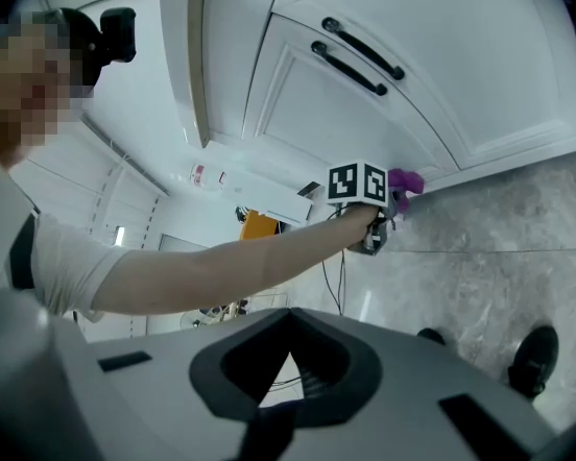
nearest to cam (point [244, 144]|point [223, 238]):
point [244, 144]
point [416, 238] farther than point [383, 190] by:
0.271 m
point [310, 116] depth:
0.262 m
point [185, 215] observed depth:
3.617 m
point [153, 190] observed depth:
3.178 m
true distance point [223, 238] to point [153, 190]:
2.182 m
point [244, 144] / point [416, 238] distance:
0.662 m
